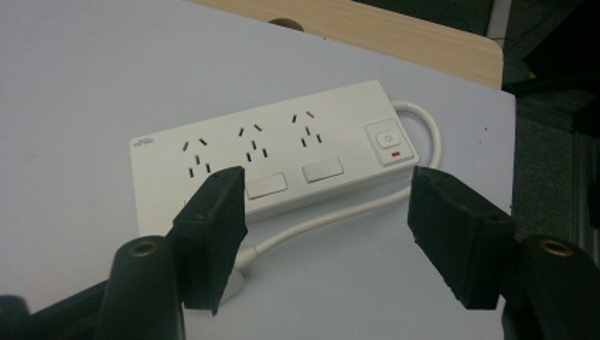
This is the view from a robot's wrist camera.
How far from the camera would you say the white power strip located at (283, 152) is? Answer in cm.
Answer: 23.6 cm
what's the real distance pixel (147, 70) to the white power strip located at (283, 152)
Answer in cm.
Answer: 17.1 cm
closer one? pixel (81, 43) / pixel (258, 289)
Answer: Pixel (258, 289)
